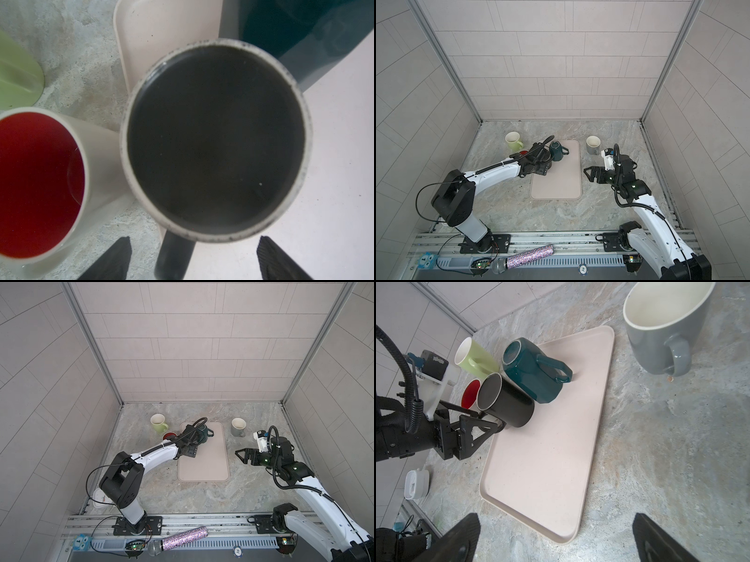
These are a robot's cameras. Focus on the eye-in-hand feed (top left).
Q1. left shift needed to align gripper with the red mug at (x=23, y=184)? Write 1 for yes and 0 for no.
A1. 1

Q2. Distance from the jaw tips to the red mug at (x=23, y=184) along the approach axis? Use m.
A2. 0.04 m

